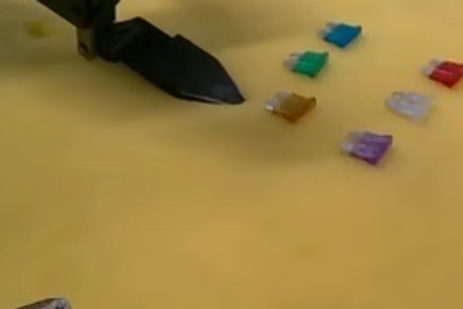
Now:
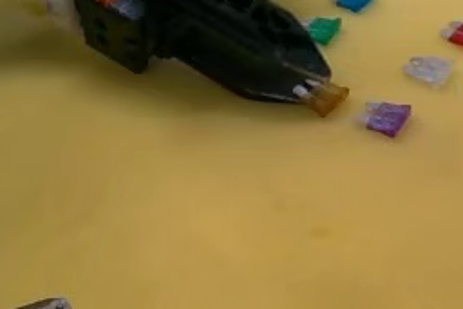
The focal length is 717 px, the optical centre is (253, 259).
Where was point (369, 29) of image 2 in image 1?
[354, 64]
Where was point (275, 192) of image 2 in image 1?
[262, 212]
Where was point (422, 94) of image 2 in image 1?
[403, 126]
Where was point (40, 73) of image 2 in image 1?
[38, 90]
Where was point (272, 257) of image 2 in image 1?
[257, 272]
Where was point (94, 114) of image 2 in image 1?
[90, 132]
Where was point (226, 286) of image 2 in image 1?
[213, 298]
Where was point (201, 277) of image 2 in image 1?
[189, 289]
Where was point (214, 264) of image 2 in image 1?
[202, 277]
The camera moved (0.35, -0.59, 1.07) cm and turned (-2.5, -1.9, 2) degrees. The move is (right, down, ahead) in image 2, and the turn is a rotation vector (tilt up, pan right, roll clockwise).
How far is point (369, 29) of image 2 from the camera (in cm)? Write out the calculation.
Match in image 1: (354, 64)
Lens distortion: small
Corrected for the turn = (354, 64) rotated by (2.5, 1.9, -2) degrees = (372, 25)
Disparity in y = 25 - 29 = -4 px, too small to triangulate
Depth by eye ≈ 33.1 cm
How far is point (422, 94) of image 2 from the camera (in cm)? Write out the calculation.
Match in image 1: (403, 126)
Lens distortion: small
Corrected for the turn = (403, 126) rotated by (2.5, 1.9, -2) degrees = (424, 87)
Disparity in y = 87 - 94 = -7 px, too small to triangulate
Depth by eye ≈ 29.7 cm
